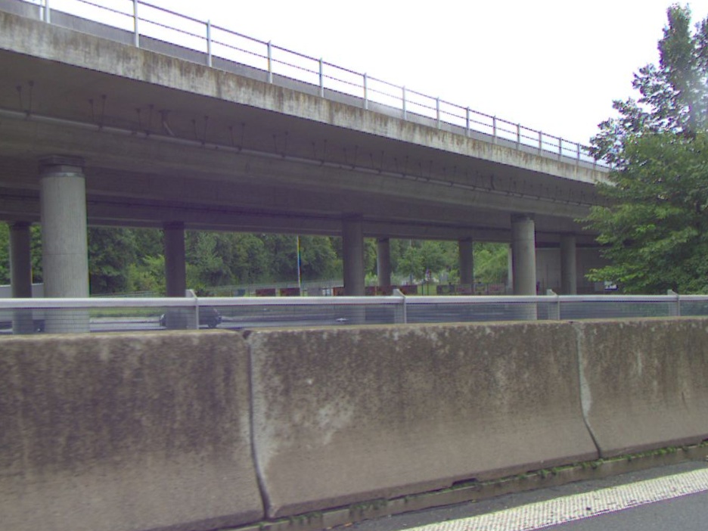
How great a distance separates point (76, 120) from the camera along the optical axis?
54.8ft

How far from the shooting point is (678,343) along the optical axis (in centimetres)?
705

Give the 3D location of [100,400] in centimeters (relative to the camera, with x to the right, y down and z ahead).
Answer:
(-127, 65, 358)

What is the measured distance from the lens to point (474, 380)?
17.8 feet

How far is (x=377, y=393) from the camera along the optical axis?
4.81 m

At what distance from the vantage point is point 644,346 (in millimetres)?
6750

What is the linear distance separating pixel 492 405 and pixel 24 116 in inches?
535

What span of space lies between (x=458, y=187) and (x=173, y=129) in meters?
18.2

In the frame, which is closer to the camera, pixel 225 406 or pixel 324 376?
pixel 225 406

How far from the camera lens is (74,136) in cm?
1836

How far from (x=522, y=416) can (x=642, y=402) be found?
1.50 metres

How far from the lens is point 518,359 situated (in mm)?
5766

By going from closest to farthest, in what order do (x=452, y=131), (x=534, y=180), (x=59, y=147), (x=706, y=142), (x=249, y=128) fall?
(x=59, y=147), (x=706, y=142), (x=249, y=128), (x=452, y=131), (x=534, y=180)

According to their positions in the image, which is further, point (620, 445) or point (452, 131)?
point (452, 131)

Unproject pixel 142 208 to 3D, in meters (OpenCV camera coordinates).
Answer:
(-11.55, -3.00, 39.48)

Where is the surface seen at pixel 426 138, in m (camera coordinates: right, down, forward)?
(2.39, -4.18, 26.57)

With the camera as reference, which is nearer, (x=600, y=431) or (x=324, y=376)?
(x=324, y=376)

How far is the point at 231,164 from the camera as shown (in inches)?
927

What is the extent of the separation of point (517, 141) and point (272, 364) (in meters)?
33.9

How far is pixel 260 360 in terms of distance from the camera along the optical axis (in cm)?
426

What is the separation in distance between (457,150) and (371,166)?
3412mm

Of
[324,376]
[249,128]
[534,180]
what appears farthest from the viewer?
[534,180]

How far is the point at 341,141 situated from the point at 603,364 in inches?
795
